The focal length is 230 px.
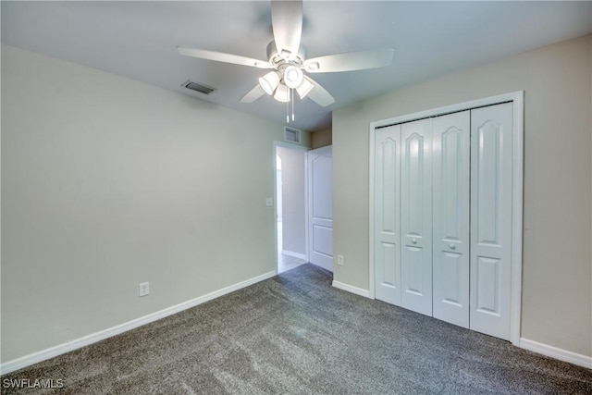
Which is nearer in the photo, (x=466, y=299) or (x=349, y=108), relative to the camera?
(x=466, y=299)

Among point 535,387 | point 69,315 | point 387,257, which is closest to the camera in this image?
point 535,387

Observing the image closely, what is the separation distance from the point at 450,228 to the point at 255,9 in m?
2.36

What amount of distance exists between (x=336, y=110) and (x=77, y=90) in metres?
2.57

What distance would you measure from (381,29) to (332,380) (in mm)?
2392

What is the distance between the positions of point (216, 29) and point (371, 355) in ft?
8.59

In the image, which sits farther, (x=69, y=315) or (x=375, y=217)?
(x=375, y=217)

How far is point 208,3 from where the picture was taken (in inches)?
53.0

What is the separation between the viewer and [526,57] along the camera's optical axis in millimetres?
1839

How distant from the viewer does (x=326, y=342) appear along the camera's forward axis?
1990 mm

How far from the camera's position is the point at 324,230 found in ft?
12.9

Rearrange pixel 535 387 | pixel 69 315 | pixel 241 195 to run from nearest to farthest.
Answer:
pixel 535 387 < pixel 69 315 < pixel 241 195

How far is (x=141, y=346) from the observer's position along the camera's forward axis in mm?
1971

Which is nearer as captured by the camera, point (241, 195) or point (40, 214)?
point (40, 214)

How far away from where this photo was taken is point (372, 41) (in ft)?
5.48

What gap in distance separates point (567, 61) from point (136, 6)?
2923 millimetres

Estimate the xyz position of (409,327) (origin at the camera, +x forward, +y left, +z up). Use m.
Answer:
(2.21, -1.07, -1.22)

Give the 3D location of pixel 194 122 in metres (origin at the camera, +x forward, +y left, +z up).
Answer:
(2.67, 1.15, 0.85)

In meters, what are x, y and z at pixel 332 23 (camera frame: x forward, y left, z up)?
(1.50, -0.23, 1.11)

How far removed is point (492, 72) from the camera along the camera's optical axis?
6.48 ft

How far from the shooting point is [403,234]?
8.27ft

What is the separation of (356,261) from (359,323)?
2.54 ft

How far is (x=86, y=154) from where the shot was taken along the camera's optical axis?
198cm
